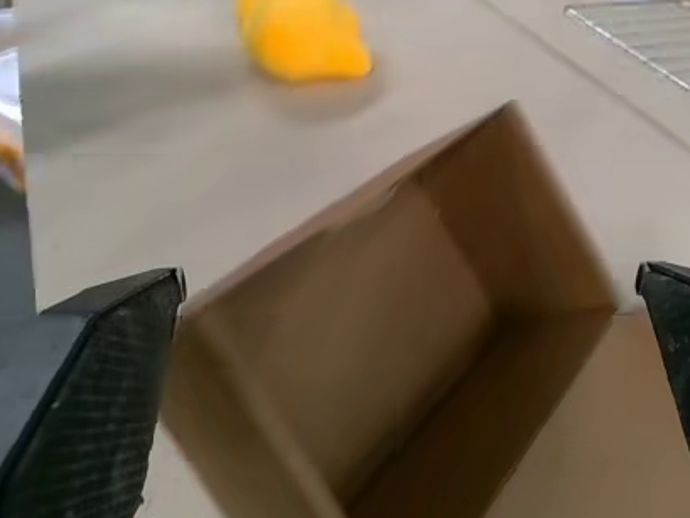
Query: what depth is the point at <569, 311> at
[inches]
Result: 10
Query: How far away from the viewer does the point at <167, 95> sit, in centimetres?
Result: 44
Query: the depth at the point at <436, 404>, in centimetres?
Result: 25
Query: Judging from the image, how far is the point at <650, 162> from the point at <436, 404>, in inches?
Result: 10
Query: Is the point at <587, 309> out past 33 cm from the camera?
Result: No
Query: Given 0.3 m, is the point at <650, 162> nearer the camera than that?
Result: No
